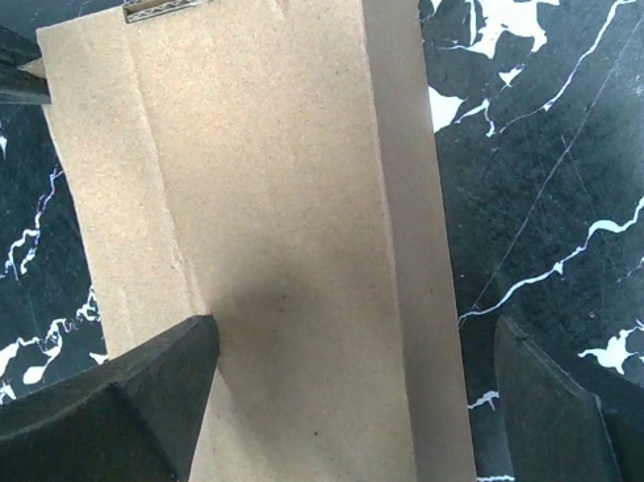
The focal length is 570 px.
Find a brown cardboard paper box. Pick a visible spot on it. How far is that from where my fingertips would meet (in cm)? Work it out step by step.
Where the fingertips would meet: at (353, 328), depth ≈ 14.9 cm
Brown cardboard paper box: at (241, 126), depth ≈ 13.1 cm
Ahead = object depth - fingertip depth = 13.1 - 14.9 = -1.8 cm
Right of the fingertips ≈ -2.5 cm
Down from the fingertips ≈ -4.9 cm
Straight-line distance = sqrt(ahead^2 + right^2 + down^2) = sqrt((-1.8)^2 + (-2.5)^2 + (-4.9)^2) = 5.8 cm
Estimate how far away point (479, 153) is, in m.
0.163
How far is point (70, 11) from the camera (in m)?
0.203
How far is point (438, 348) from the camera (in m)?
0.156
